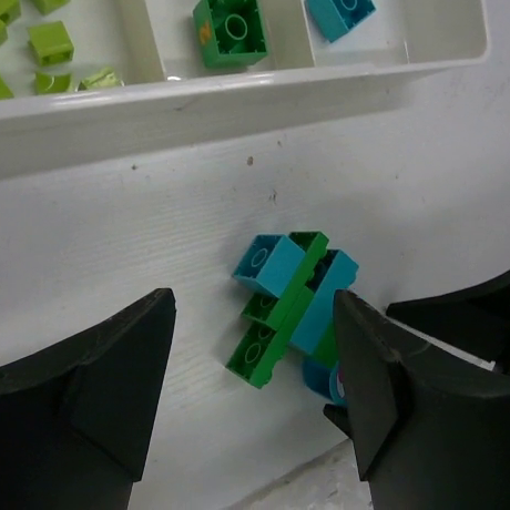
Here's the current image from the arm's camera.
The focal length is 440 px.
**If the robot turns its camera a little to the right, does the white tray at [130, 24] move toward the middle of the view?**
no

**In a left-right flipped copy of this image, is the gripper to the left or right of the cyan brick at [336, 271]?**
right

